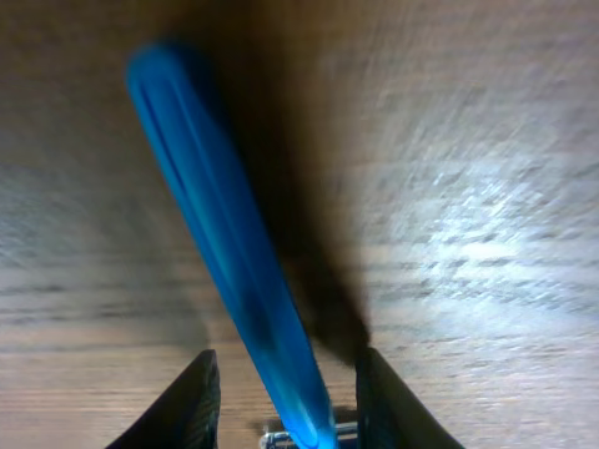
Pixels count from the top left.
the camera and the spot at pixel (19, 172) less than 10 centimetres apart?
Yep.
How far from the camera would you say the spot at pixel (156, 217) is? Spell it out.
Seven centimetres.
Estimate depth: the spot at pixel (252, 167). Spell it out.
Seven centimetres.
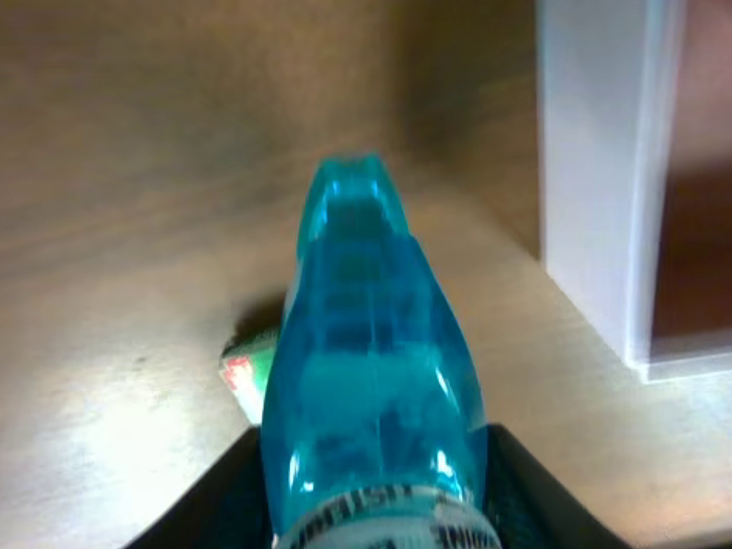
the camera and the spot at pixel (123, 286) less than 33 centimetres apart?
Yep.
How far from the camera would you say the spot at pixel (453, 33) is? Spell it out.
Twenty-one centimetres.
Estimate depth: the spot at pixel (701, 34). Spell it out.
Twenty-one centimetres.
